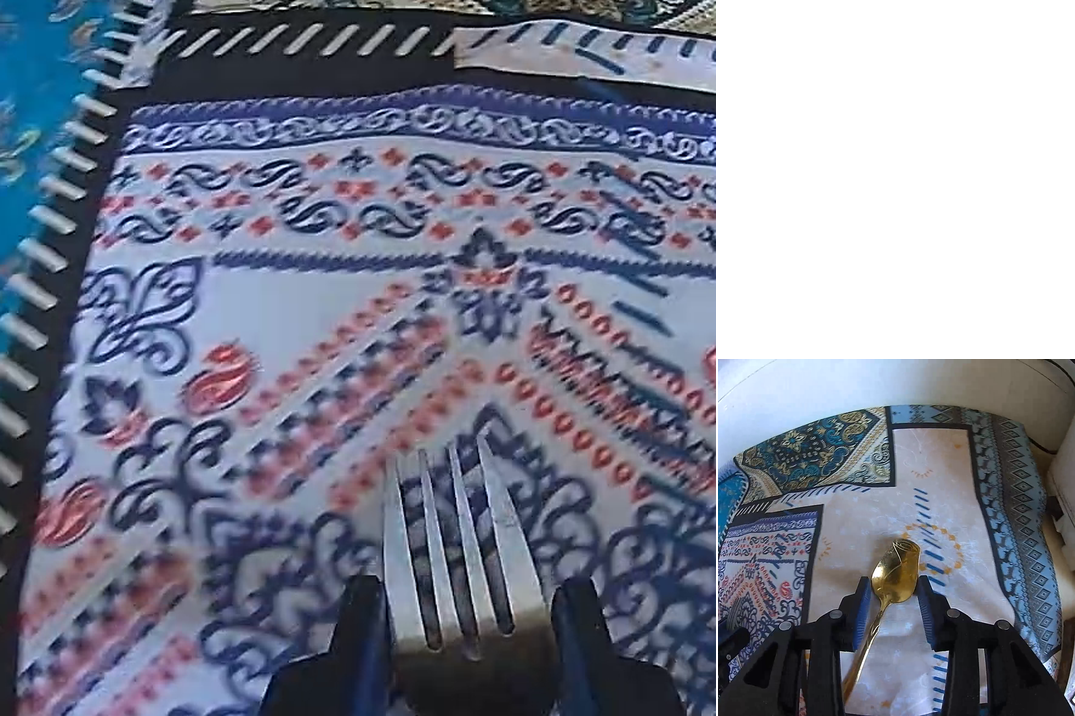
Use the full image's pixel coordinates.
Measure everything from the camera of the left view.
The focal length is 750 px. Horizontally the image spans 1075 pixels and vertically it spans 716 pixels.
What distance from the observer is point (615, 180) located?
0.175 metres

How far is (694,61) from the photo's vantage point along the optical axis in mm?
199

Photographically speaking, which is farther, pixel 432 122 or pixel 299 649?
pixel 432 122

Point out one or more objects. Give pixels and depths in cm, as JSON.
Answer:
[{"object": "patterned cloth", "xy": [351, 266], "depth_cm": 16.3}, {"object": "silver fork", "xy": [481, 689], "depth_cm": 11.1}]

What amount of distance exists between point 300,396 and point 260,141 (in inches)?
2.84

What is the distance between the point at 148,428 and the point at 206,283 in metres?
0.035

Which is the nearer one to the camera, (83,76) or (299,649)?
(299,649)

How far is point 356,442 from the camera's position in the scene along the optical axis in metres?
0.144

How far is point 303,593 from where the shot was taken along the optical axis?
0.130 m

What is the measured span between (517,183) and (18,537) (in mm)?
137

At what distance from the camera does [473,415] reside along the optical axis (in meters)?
0.146

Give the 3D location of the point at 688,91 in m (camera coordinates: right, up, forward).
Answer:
(0.093, 0.080, 0.193)

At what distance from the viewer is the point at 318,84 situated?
0.193 metres

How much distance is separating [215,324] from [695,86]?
0.498 feet

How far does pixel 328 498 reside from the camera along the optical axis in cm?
13.9

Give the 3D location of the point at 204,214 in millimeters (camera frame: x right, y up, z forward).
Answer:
(-37, 34, 172)

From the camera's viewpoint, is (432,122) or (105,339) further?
(432,122)

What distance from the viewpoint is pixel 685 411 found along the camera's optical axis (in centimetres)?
14.5
